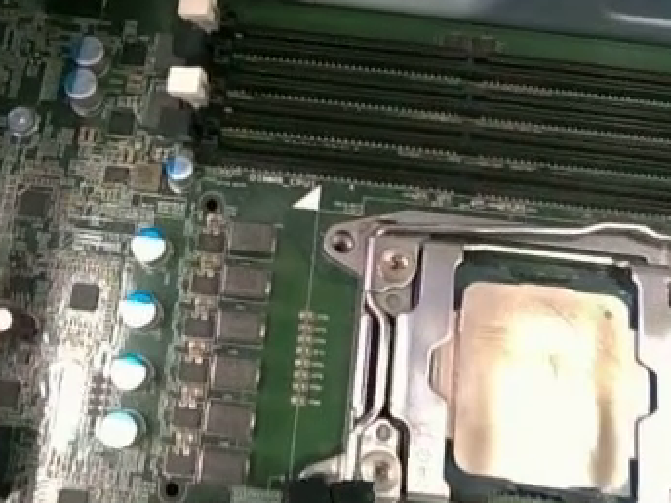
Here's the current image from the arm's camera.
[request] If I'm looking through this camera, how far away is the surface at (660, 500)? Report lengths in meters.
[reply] About 0.17 m
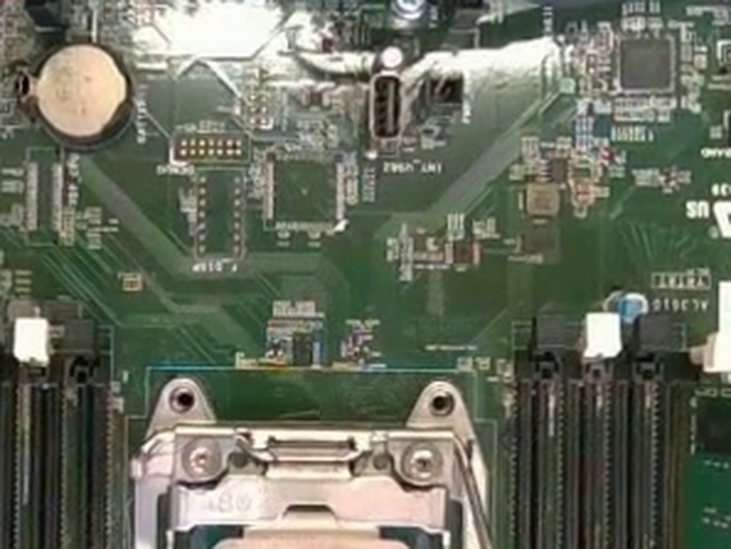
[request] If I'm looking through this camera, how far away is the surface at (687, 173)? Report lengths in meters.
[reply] About 0.22 m
